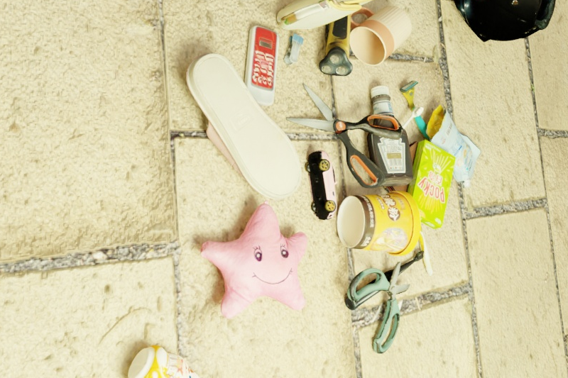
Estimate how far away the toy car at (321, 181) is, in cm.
113.7
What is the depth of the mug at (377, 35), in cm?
127.3
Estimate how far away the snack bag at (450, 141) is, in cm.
138.8
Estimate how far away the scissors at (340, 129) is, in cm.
117.5
